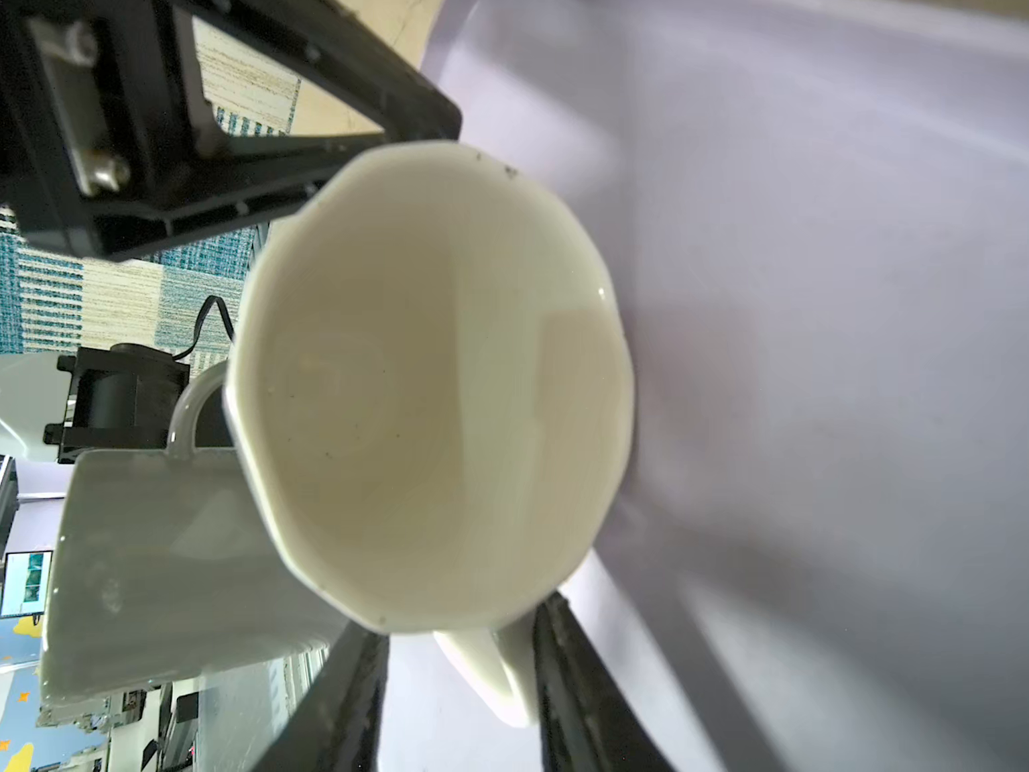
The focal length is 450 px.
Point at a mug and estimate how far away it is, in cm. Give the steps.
Position in the image: (176, 597)
Endpoints: (94, 451), (200, 673)
Apparent span = √((200 − 94)² + (673 − 451)²) = 246 px
True span ≈ 7.1 cm
Depth = focal length × true span / apparent span = 450 × 7.1 / 246 = 13.0 cm
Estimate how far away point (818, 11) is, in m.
0.08
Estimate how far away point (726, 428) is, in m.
0.09
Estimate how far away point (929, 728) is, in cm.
6.3
